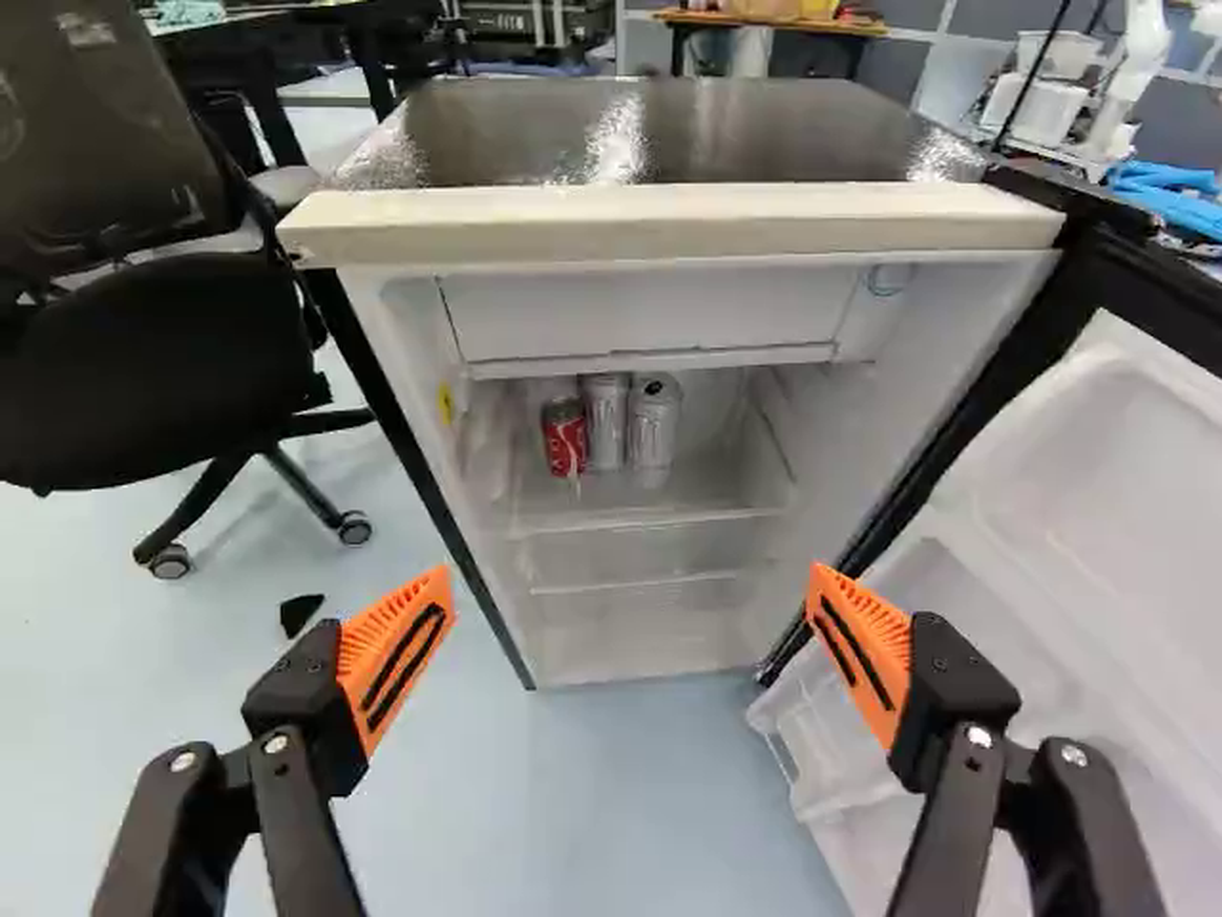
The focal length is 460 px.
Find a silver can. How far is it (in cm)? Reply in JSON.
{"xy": [606, 423], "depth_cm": 57.5}
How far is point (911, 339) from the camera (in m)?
0.389
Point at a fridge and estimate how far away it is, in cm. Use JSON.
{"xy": [669, 226], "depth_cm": 23.6}
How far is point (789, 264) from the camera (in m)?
0.263
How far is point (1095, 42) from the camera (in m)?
1.684
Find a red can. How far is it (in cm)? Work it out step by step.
Pixel: (568, 438)
Edge pixels: (562, 402), (568, 476)
Size in pixels = sqrt((568 - 562)^2 + (476 - 402)^2) = 74 px
Actual size: about 10.0 cm
Depth = focal length * actual size / size in pixels = 460 * 10.0 / 74 = 62.2 cm
